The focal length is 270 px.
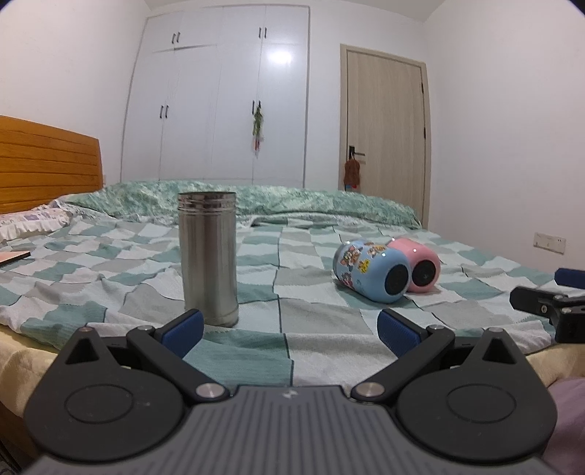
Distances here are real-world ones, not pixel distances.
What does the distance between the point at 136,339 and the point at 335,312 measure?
10.30 inches

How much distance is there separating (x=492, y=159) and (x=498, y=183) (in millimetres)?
190

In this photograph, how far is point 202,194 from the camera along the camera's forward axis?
25.3cm

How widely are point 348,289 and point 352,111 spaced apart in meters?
2.210

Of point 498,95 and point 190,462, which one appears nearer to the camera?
point 190,462

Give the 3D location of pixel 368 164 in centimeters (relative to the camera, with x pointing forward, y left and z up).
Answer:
(227.4, -67.6, 70.4)

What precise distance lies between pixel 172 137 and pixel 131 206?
1326mm

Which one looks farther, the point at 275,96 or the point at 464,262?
the point at 275,96

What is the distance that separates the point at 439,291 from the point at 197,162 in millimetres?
2201

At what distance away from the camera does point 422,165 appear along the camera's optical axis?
2305 millimetres

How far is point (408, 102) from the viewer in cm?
218.8

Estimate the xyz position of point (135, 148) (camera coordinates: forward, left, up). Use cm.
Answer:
(210.7, 144.1, 88.4)

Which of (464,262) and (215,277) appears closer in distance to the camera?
(215,277)

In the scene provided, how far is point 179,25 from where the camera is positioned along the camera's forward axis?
188.6 cm

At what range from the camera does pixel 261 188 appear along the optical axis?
4.019ft

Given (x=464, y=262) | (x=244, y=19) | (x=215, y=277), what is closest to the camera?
(x=215, y=277)

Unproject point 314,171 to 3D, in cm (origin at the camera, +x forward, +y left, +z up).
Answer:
(225.5, -19.8, 61.7)

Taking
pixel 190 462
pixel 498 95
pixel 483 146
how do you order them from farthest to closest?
pixel 483 146, pixel 498 95, pixel 190 462

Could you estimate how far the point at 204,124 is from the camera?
83.40 inches

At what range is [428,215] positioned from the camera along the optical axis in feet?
7.849

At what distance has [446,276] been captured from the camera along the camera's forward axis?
47.9cm

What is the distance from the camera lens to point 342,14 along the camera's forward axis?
1977 mm

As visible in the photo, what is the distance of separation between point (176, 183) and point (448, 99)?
7.660 feet
